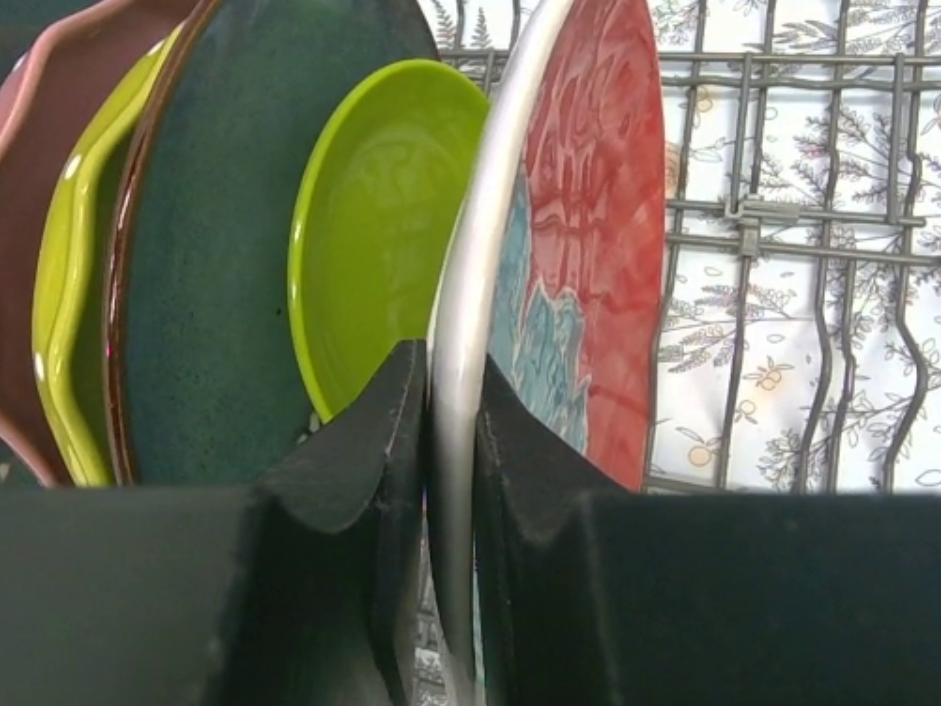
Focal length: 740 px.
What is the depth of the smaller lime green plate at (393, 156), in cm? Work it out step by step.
Actual span ~ 12.2 cm
Edges: (320, 418), (418, 61)
Span in pixels = sqrt((418 - 320)**2 + (418 - 61)**2) = 370 px
Depth = focal length * actual span / span in pixels = 740 * 12.2 / 370 = 24.4 cm
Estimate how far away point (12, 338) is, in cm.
18.9
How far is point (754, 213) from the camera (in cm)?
29.9
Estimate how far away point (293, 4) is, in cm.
19.3
